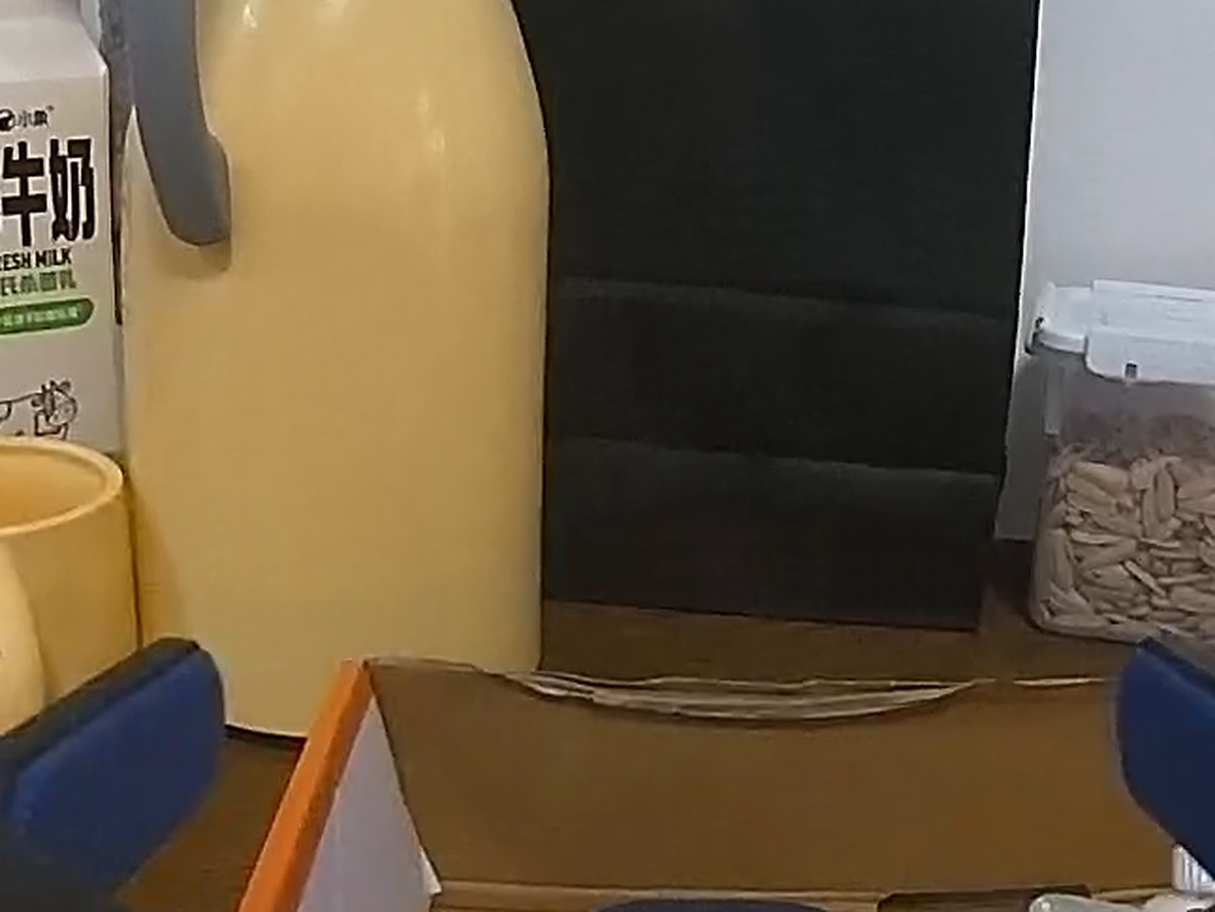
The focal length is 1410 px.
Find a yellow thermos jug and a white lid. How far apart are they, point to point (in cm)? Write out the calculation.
Yellow thermos jug: pixel (331, 179), depth ≈ 38.6 cm
White lid: pixel (1136, 331), depth ≈ 50.1 cm
Gap across the image ≈ 27.1 cm
Depth gap = 50.1 - 38.6 = 11.5 cm
Distance = √(gap across the image² + depth gap²) = √(27.1² + 11.5²) = 29.4 cm
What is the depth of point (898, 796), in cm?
33.3
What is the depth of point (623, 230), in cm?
53.1
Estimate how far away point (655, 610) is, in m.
0.538
